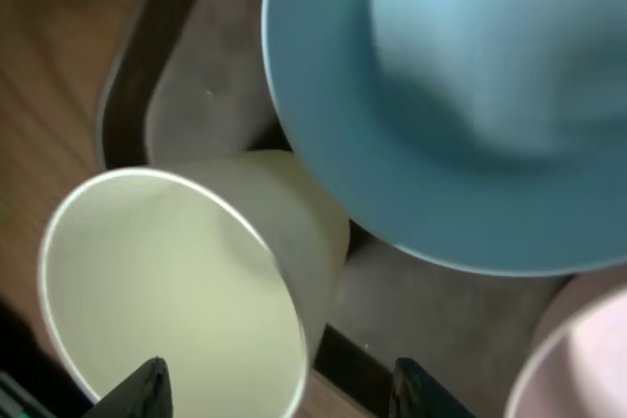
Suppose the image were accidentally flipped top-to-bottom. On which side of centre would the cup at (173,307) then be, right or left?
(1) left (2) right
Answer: (1)
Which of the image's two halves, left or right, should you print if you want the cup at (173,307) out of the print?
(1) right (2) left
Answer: (1)
